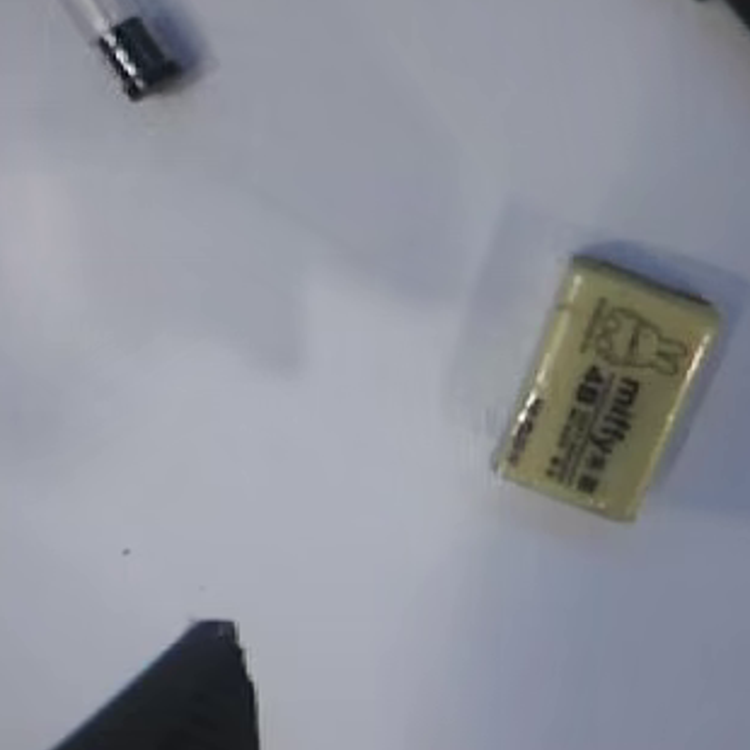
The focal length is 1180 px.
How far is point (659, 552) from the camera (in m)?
0.181
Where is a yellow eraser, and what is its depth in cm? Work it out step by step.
Position in the image: (630, 339)
Edges: (565, 499), (650, 283)
Size in pixels = sqrt((650 - 565)^2 + (499 - 283)^2) = 232 px
Real size: about 3.2 cm
Distance from the camera = focal length * real size / size in pixels = 1180 * 3.2 / 232 = 16.3 cm
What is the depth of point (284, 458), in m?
0.182
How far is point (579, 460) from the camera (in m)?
0.164
